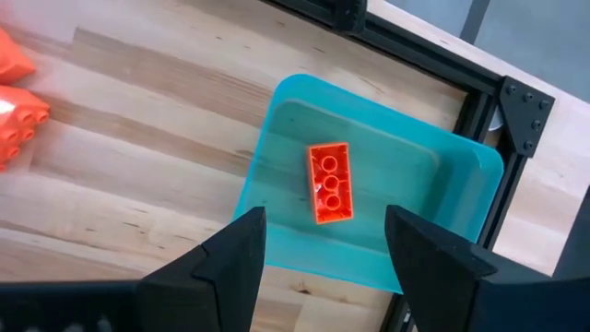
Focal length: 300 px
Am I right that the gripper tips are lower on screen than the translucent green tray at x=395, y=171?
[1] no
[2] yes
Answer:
[2]
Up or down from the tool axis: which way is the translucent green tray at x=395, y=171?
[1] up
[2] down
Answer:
[2]
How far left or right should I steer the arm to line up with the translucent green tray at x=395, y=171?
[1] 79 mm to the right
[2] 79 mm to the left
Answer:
[1]
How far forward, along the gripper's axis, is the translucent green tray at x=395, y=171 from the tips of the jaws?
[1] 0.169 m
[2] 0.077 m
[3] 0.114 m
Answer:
[1]
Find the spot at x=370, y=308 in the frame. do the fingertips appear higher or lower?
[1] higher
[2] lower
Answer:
[1]
